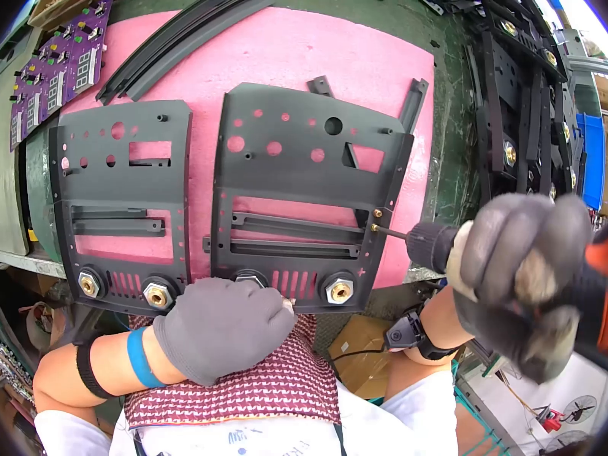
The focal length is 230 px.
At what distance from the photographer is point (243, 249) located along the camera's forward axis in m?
0.20

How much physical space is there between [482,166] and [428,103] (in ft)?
0.33

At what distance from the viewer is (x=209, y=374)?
0.14 m

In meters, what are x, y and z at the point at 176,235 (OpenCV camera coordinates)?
(-0.107, 0.007, 0.175)

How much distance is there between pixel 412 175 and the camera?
217 mm

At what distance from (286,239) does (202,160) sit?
0.10m

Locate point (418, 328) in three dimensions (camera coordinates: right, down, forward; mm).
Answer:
(124, 110, 214)

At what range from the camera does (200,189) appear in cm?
17.8

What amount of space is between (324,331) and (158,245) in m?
1.25

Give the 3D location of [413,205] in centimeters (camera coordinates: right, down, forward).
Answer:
(11.8, -2.5, 23.1)

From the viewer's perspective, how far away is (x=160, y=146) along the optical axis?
15.9 centimetres

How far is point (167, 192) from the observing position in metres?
0.16

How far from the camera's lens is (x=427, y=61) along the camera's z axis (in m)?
0.18

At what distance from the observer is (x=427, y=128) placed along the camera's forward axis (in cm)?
20.4

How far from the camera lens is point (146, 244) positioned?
0.18m
